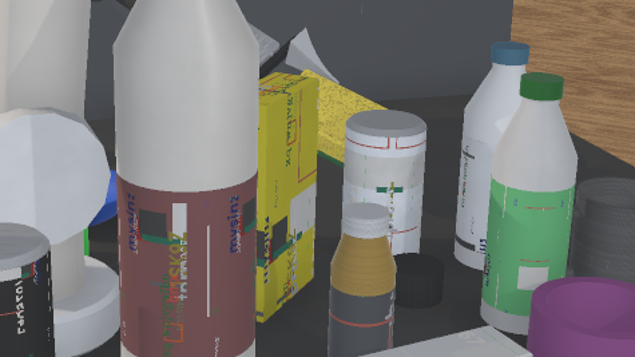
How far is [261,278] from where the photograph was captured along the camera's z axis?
822 millimetres

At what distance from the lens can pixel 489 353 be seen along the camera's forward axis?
62.3 centimetres

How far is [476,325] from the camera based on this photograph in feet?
2.771

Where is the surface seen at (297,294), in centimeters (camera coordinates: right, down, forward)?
(-1.6, 9.1, 88.2)

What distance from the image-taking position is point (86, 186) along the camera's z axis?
740 mm

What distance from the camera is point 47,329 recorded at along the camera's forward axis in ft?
2.184

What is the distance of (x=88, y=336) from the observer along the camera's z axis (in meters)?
0.773

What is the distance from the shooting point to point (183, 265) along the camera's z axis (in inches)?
26.19

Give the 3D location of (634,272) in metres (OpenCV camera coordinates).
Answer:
(0.236, 0.070, 0.855)

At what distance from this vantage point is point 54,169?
0.728 m

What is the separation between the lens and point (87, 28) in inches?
29.12

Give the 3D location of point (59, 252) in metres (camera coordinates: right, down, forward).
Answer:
(-0.179, 0.051, 0.767)
